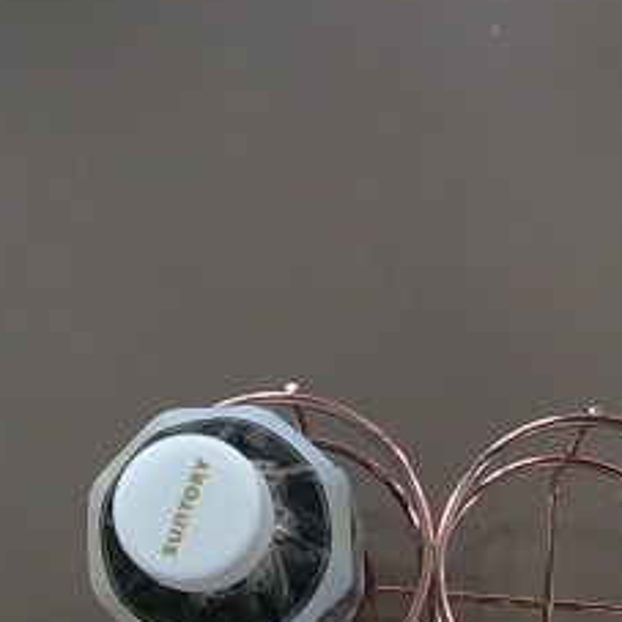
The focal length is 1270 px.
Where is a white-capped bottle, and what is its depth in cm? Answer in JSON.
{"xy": [223, 530], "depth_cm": 30.1}
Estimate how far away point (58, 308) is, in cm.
50.1
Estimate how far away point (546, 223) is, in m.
0.52
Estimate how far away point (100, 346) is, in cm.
49.8
